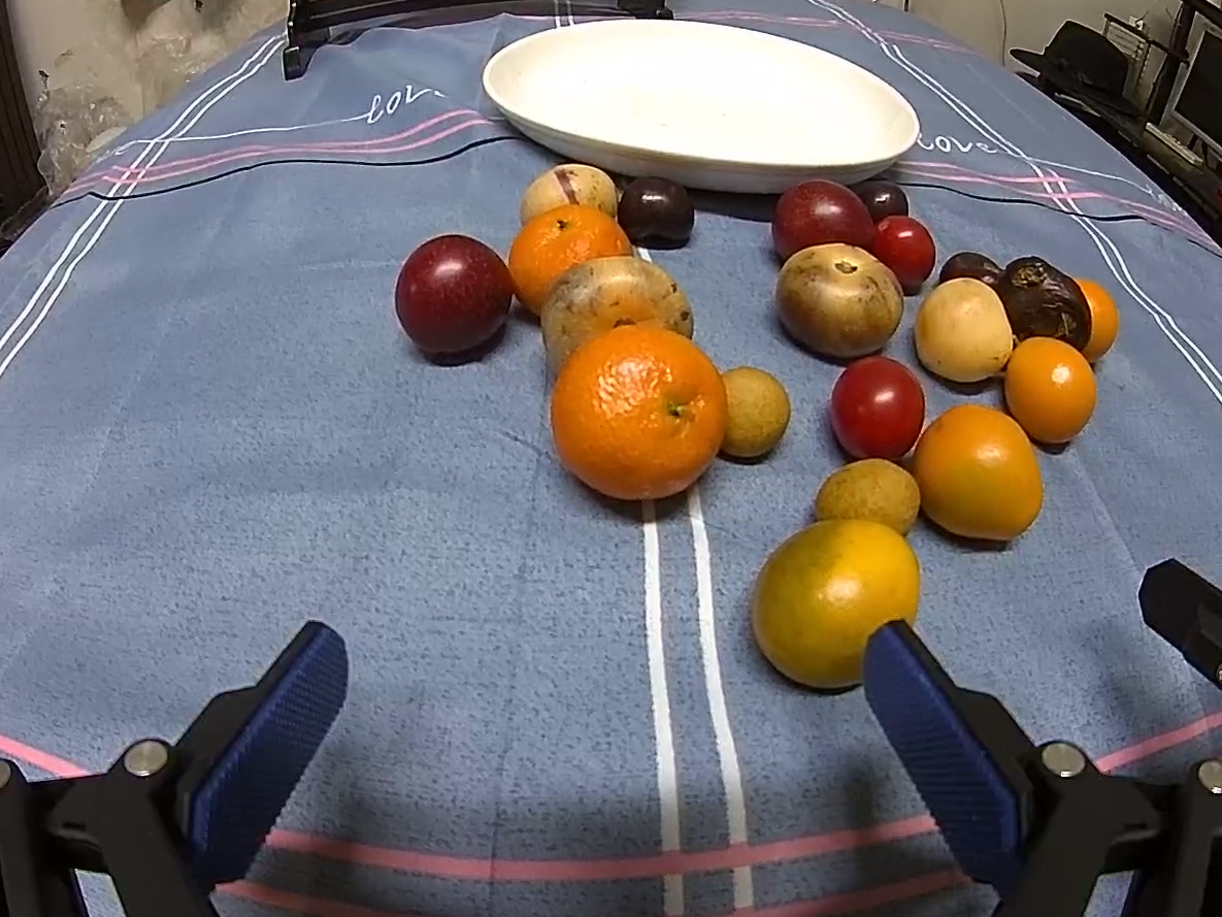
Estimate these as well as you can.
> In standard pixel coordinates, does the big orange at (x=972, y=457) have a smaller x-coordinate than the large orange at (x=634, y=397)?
no
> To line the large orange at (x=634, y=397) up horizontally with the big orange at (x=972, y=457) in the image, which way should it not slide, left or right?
left
